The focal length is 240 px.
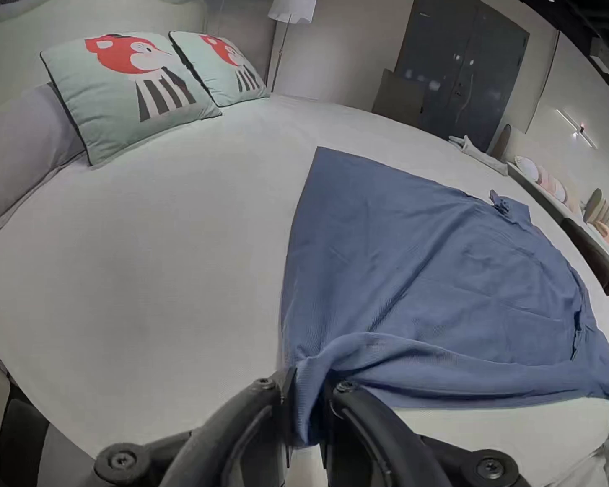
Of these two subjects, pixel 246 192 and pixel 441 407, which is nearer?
pixel 441 407

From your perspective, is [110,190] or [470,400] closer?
[470,400]

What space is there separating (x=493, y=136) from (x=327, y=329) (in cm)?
343.7

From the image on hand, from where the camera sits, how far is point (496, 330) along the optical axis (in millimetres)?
182

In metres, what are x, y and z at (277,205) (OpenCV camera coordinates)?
(-0.032, -0.045, 0.279)

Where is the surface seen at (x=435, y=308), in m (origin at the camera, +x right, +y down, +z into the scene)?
(0.122, 0.059, 0.195)

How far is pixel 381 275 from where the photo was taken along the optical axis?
218mm

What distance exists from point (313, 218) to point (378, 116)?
1.13 m

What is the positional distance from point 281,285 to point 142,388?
13.4 centimetres

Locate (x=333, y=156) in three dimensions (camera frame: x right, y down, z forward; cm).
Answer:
(5.4, -16.6, 43.3)

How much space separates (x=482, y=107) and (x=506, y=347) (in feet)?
10.56

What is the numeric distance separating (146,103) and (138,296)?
0.45 meters

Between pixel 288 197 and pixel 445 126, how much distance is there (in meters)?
3.01

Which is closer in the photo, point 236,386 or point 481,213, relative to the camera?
point 236,386

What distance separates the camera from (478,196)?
480mm

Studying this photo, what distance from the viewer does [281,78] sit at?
2.33m

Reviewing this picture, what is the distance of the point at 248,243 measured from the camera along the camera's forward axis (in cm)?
22.4

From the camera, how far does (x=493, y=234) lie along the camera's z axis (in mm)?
336

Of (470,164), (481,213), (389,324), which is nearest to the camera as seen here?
(389,324)

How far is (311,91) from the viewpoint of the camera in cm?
238.3

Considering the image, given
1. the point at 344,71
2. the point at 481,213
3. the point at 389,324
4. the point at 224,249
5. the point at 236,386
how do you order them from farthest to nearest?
the point at 344,71, the point at 481,213, the point at 224,249, the point at 389,324, the point at 236,386

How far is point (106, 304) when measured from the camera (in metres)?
0.15

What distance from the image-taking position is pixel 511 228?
0.39m
